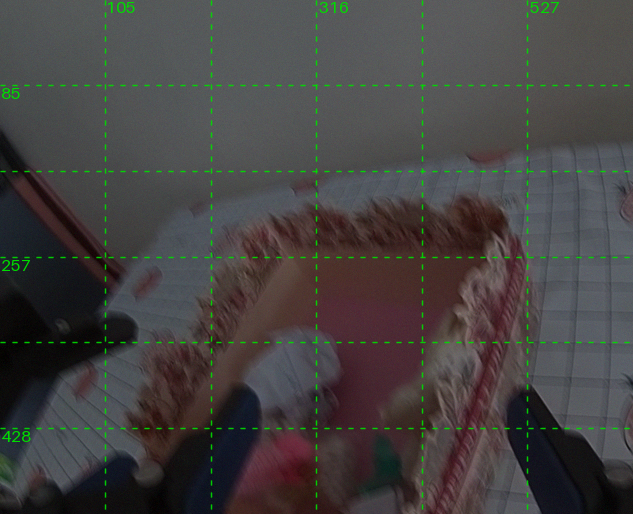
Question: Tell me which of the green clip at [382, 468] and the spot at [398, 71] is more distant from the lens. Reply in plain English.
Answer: The farther one is the spot at [398, 71].

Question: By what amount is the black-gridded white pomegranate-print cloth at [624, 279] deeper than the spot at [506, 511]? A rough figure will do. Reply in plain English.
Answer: My estimate is 62 millimetres.

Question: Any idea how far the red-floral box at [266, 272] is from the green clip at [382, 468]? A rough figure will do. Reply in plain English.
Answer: 212 millimetres

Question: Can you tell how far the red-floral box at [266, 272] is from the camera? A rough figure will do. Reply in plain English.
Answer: Its depth is about 381 millimetres.

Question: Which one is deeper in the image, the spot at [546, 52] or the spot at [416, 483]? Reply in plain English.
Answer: The farther one is the spot at [546, 52].

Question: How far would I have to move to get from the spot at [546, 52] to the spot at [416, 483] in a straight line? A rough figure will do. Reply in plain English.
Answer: It comes to 479 millimetres.

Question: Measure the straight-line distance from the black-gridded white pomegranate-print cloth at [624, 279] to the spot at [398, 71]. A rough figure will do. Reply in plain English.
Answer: Just about 393 millimetres.

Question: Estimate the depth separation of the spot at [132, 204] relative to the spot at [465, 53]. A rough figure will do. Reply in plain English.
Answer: Close to 711 millimetres.

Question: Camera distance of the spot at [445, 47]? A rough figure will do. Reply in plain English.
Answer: 451 millimetres, roughly.

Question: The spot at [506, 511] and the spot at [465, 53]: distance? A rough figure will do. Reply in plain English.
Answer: Around 494 millimetres, point to point.

